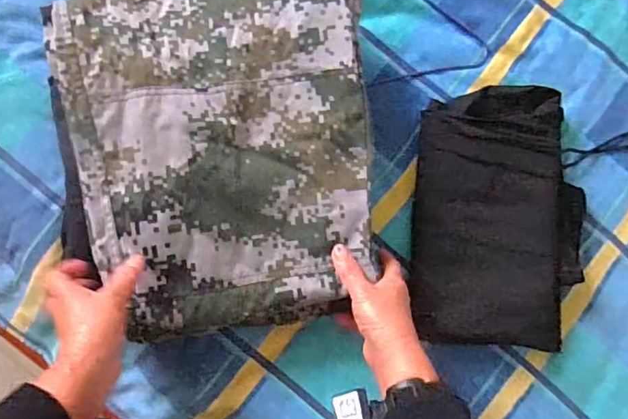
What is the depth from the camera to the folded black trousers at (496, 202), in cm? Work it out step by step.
Edges: (506, 85), (491, 343)
Real size parallel to the image plane ~ 30.1 cm
Apparent size = sqrt((506 - 491)**2 + (343 - 85)**2) = 258 px
Focal length ~ 530 px
Depth = focal length * real size / apparent size = 530 * 30.1 / 258 = 61.8 cm
